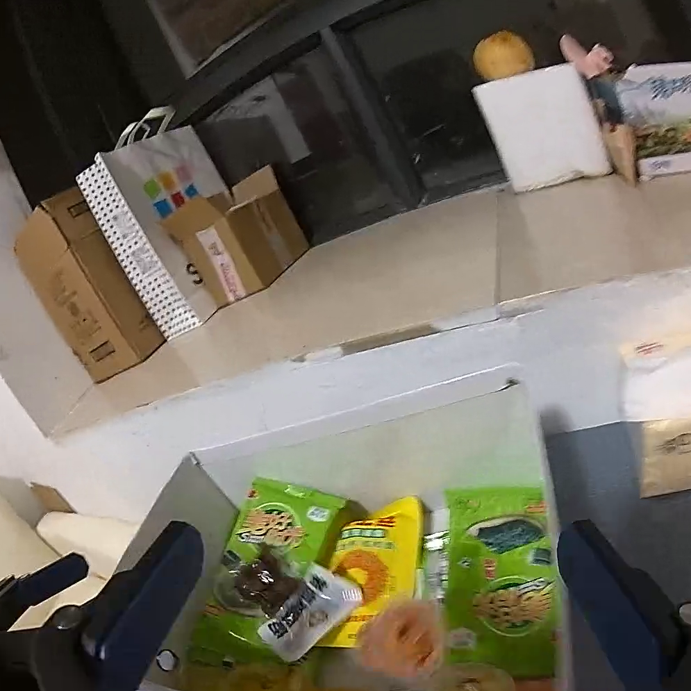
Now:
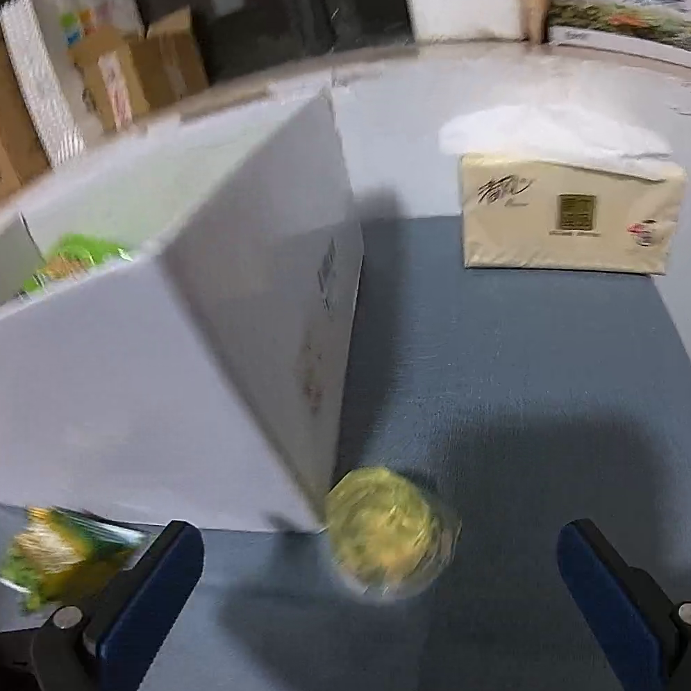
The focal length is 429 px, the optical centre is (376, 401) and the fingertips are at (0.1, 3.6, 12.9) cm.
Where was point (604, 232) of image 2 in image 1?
out of view
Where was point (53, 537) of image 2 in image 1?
out of view
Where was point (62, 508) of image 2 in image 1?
out of view
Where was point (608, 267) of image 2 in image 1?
out of view
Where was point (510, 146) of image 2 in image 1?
[684, 407]
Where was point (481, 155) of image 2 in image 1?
[661, 420]
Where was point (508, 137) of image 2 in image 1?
[682, 397]
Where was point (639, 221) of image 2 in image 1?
out of view
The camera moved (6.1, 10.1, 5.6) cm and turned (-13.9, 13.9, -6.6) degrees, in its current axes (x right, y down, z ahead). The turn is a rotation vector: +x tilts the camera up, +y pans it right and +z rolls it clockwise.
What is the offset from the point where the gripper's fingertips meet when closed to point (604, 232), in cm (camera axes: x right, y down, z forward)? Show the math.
In image 1: out of view, so can't triangulate
Depth by eye ≈ 21.0 cm
Right of the camera ≈ 13.3 cm
Down from the camera ≈ -9.9 cm
From the fingertips = (right, down, depth) − fingertips = (13.3, -9.9, 21.0) − (0.1, 3.6, 12.9) = (13.2, -13.5, 8.1) cm
Would closing now pinch that exact spot? no
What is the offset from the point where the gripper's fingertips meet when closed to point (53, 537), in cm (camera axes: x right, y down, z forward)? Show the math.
In image 1: out of view, so can't triangulate
Depth by eye ≈ 14.1 cm
Right of the camera ≈ -14.1 cm
Down from the camera ≈ 5.9 cm
From the fingertips = (right, down, depth) − fingertips = (-14.1, 5.9, 14.1) − (0.1, 3.6, 12.9) = (-14.2, 2.3, 1.2) cm
Would closing now pinch that exact spot? no
